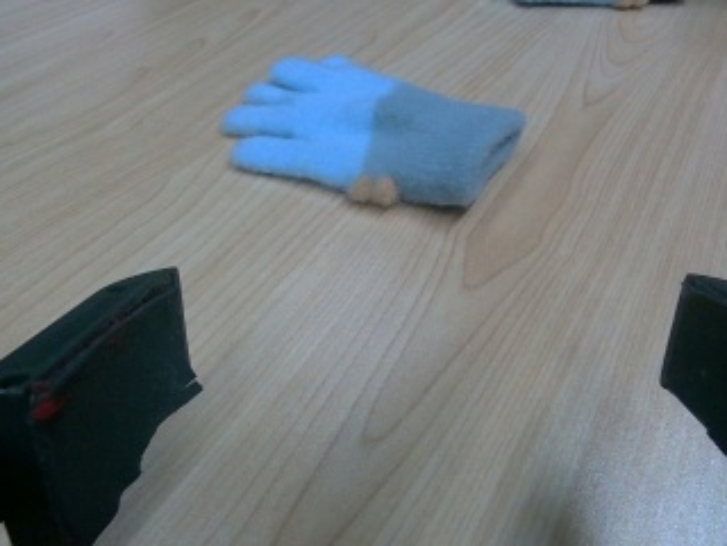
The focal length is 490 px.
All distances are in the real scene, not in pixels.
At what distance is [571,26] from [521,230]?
0.184 meters

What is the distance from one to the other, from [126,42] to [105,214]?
0.170 meters

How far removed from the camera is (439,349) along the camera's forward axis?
14.3 cm

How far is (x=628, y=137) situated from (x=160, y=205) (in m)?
0.196

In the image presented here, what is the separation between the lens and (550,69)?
251mm

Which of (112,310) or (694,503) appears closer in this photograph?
(112,310)

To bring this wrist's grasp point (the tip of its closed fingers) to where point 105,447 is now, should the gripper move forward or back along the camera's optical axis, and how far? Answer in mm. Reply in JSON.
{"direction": "back", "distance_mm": 46}

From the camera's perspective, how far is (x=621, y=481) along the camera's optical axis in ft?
0.376

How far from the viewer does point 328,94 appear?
22.3cm

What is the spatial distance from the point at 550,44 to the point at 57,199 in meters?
0.257

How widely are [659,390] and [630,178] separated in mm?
94

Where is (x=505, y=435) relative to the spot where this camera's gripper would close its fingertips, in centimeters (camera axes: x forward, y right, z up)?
(1.1, 2.3, -3.4)

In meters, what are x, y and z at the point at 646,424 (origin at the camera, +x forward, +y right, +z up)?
(0.123, 0.072, -0.039)

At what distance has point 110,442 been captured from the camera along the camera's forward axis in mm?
68

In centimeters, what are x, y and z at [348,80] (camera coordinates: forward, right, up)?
(22.8, -0.7, 8.9)

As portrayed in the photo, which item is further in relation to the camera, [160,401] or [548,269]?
[548,269]

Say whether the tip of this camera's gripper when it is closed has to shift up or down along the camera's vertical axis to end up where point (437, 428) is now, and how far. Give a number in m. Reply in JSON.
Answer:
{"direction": "down", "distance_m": 0.033}

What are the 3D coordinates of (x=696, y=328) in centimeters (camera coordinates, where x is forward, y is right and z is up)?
(8.0, 5.6, -0.9)

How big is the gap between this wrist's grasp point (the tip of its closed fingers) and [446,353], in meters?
0.034

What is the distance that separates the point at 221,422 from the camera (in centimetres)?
13.2

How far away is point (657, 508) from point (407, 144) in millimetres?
139

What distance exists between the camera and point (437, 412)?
5.10 inches

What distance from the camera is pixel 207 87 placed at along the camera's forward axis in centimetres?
25.9

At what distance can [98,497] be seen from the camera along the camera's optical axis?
6.5cm

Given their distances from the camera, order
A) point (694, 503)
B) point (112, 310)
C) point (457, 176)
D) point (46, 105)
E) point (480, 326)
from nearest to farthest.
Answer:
point (112, 310) < point (694, 503) < point (480, 326) < point (457, 176) < point (46, 105)

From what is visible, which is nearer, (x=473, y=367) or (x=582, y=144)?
(x=473, y=367)

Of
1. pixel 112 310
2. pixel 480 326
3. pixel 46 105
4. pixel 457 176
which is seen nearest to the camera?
pixel 112 310
